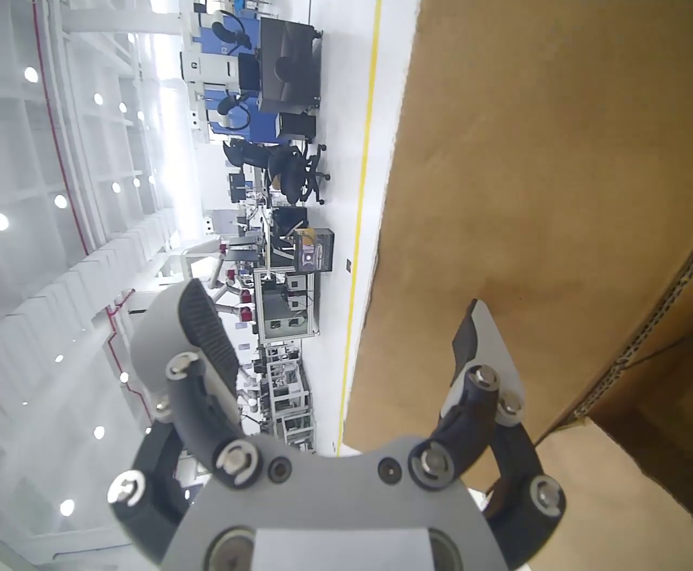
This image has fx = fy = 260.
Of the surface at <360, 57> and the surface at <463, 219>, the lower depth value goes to the surface at <463, 219>.
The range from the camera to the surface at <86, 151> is 13.0 feet.
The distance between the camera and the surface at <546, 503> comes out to 0.2 feet.
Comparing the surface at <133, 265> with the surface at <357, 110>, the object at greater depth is the surface at <133, 265>.
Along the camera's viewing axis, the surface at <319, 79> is 9.2 feet out.
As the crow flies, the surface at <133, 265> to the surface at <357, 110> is 16.5 feet.
